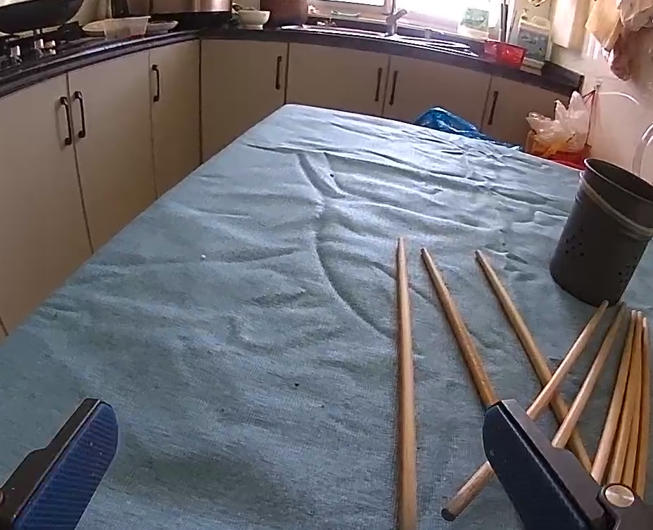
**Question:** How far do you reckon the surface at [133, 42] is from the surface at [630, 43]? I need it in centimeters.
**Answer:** ~140.5 centimeters.

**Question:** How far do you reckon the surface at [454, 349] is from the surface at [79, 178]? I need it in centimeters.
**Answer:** ~108.6 centimeters.

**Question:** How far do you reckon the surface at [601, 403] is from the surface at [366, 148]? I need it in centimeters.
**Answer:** ~40.4 centimeters.

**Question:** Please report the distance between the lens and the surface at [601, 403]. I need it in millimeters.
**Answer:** ~219 millimeters.

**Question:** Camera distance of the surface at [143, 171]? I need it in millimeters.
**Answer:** ~1332 millimeters.

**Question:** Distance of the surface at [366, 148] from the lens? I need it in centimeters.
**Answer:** ~52.9 centimeters.

